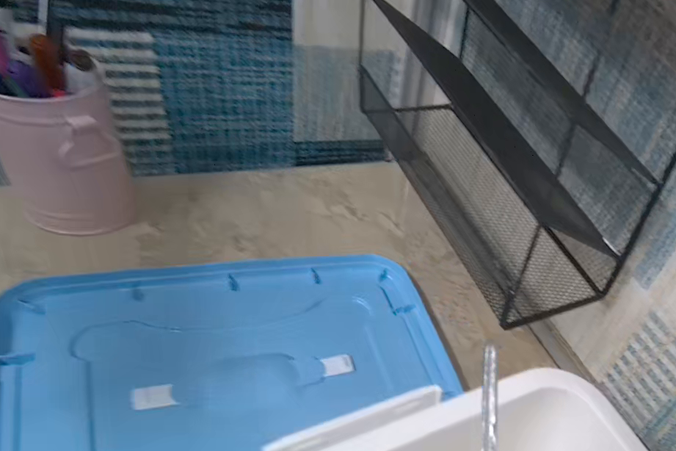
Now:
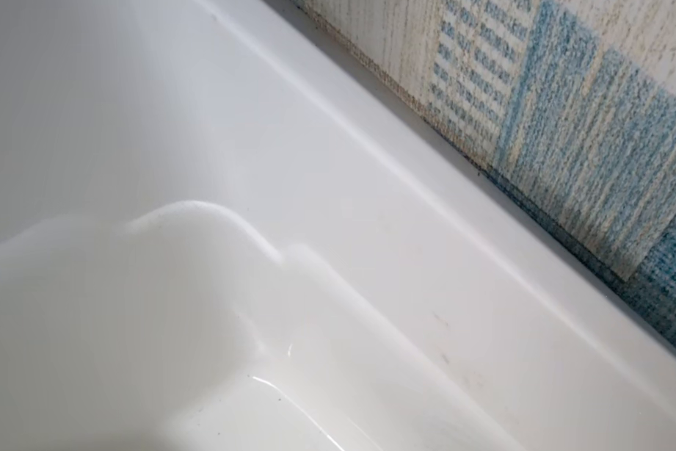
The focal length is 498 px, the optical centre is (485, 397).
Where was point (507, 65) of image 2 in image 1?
[669, 386]
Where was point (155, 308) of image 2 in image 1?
out of view
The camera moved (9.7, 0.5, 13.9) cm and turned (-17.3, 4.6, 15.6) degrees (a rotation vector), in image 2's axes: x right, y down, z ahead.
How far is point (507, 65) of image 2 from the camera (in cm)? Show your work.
Match in image 1: (669, 386)
Lens distortion: small, but non-square pixels can throw off triangulation
Depth by eye ≈ 31.6 cm
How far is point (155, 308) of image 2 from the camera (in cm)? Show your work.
Match in image 1: out of view, so can't triangulate
Depth by eye ≈ 19.2 cm
